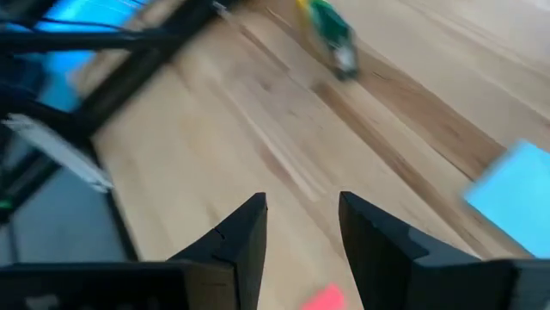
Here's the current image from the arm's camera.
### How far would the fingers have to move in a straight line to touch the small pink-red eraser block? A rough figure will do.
About 204 mm.

